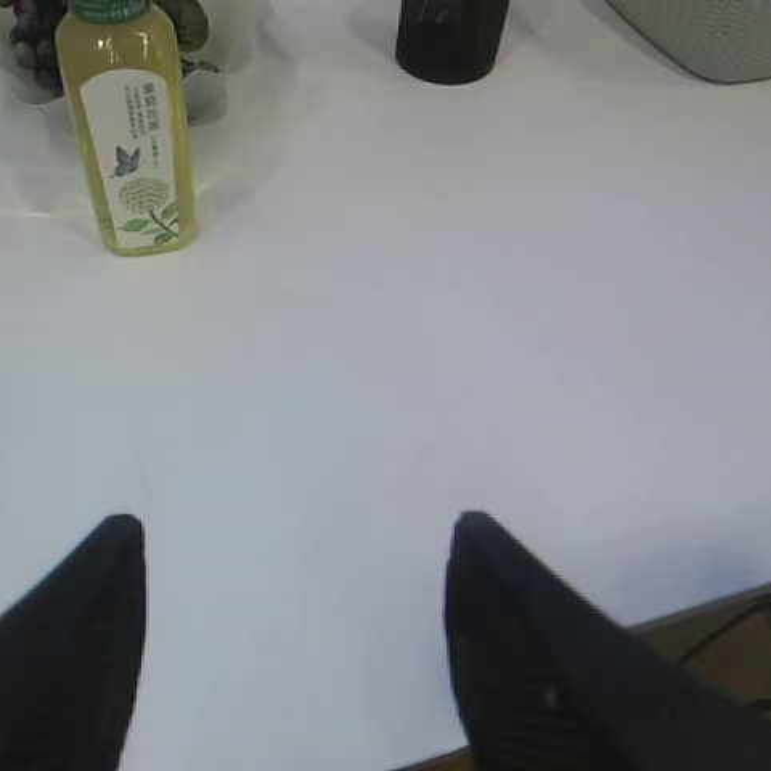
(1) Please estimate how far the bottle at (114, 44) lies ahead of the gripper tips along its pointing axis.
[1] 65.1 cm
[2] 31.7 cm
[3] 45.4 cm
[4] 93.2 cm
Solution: 2
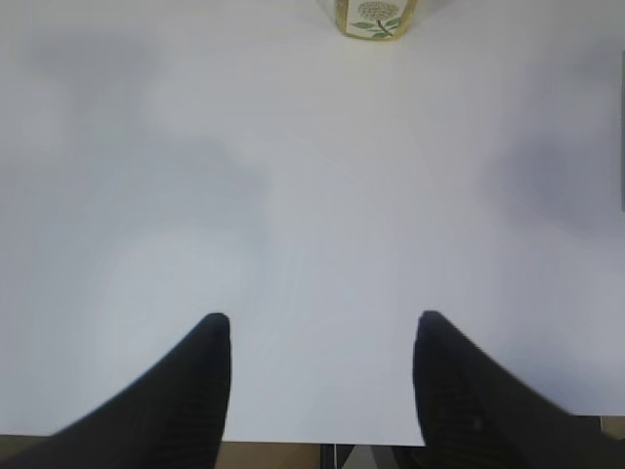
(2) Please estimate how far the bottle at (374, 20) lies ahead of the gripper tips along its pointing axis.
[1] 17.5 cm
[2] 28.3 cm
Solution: 2
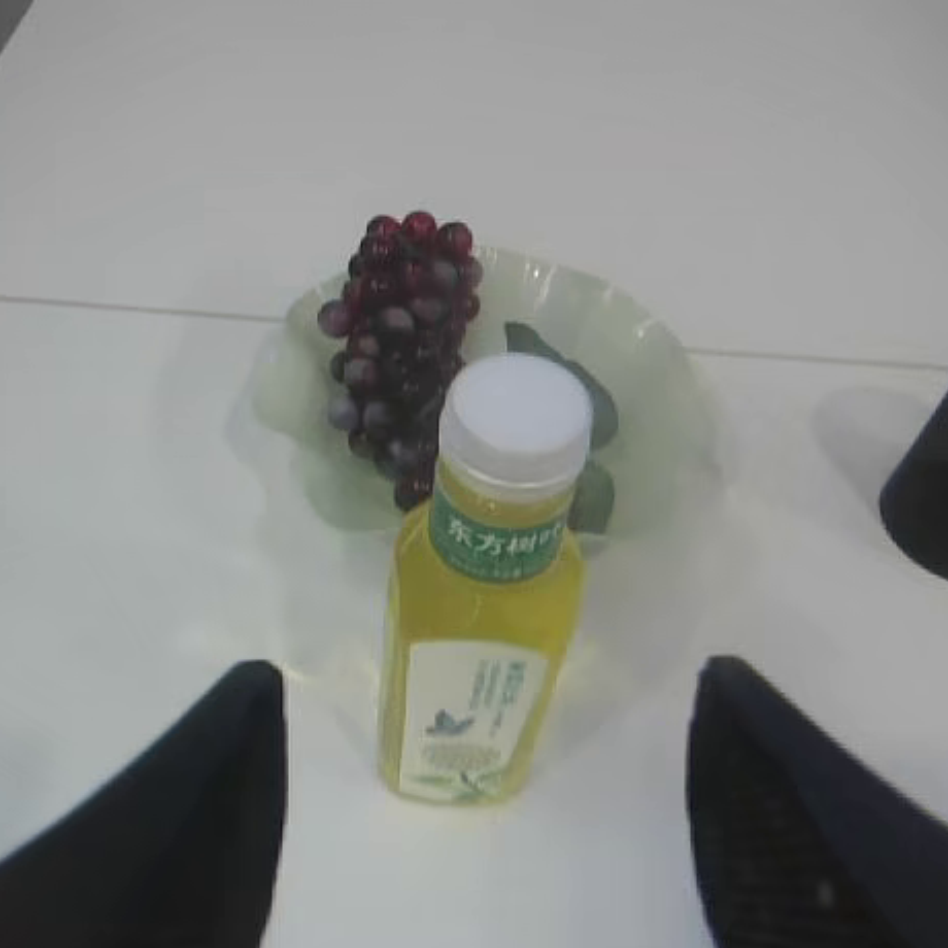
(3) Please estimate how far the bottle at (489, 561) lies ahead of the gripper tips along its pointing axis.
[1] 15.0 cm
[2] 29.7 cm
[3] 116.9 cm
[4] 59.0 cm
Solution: 1
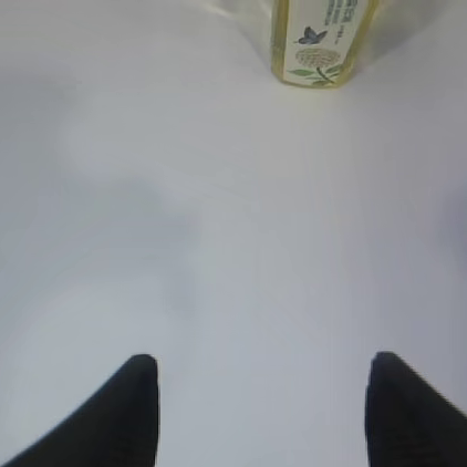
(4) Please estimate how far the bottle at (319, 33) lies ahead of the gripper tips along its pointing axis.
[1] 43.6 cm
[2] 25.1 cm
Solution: 2
